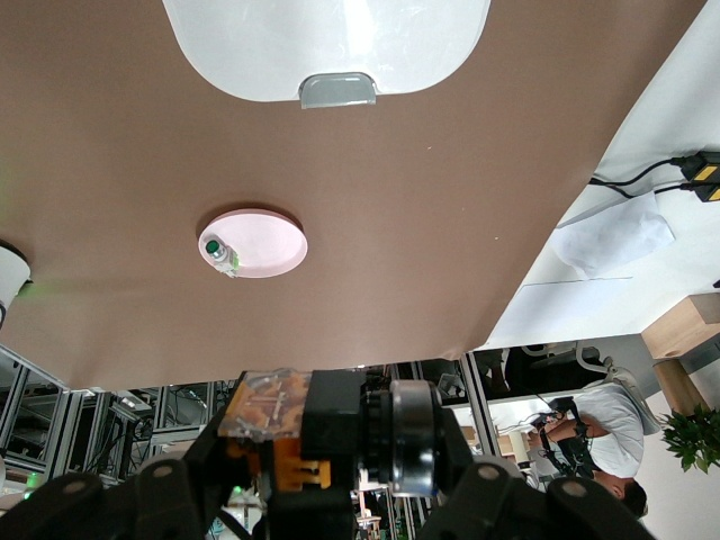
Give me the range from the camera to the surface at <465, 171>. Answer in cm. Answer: 68.0 centimetres
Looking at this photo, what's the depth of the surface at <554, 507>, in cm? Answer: 10.2 centimetres
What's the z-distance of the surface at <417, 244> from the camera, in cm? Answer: 82.9 centimetres
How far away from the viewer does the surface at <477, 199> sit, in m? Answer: 0.742 metres
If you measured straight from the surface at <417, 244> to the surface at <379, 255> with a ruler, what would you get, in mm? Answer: 77 millimetres
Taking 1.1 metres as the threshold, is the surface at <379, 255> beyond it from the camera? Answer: no
